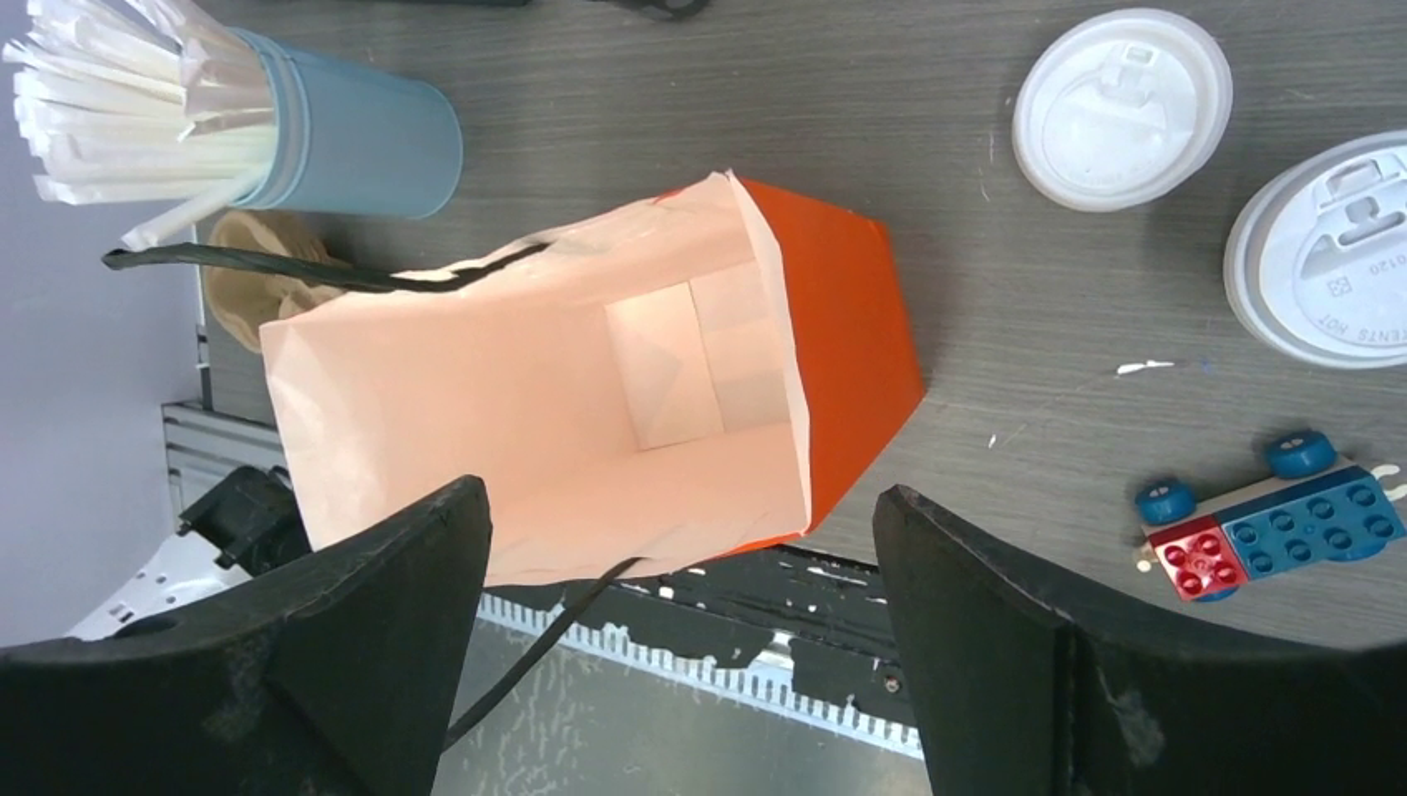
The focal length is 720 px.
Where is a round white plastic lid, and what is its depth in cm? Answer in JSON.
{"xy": [1316, 247], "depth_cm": 27.4}
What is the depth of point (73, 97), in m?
0.400
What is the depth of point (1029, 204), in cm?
40.3
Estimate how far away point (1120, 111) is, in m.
0.354
